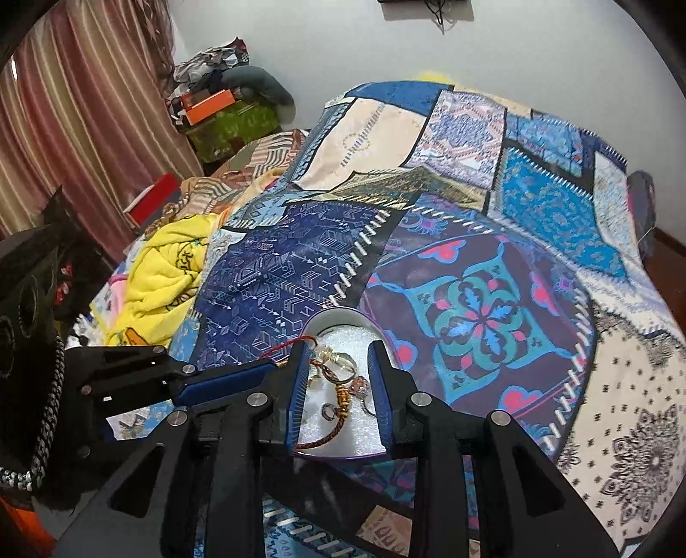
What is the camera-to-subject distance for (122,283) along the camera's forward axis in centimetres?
52.8

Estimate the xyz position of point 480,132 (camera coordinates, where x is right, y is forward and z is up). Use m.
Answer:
(0.284, 0.431, 0.299)

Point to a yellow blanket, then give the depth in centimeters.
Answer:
(163, 266), 41.8 centimeters

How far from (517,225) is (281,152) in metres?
0.859

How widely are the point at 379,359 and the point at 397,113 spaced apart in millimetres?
566

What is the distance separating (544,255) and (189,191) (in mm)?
1054

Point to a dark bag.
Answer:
[641,202]

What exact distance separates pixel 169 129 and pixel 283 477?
1.942 meters

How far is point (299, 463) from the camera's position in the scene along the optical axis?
142 mm

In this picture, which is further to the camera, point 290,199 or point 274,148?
point 274,148

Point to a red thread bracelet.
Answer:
(304, 337)

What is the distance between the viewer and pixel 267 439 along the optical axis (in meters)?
0.064

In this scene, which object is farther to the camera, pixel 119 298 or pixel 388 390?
pixel 119 298

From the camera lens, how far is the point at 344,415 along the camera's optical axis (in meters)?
0.140

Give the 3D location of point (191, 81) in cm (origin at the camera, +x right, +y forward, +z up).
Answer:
(-89.1, 106.3, 119.3)

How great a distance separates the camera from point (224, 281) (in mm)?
254

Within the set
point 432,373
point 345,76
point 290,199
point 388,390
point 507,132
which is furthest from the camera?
point 345,76

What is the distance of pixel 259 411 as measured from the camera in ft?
0.232

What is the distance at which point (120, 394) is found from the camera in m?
0.086

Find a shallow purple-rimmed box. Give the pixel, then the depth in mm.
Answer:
(339,316), 178 mm

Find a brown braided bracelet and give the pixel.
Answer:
(343, 397)

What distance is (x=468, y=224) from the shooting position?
0.223m
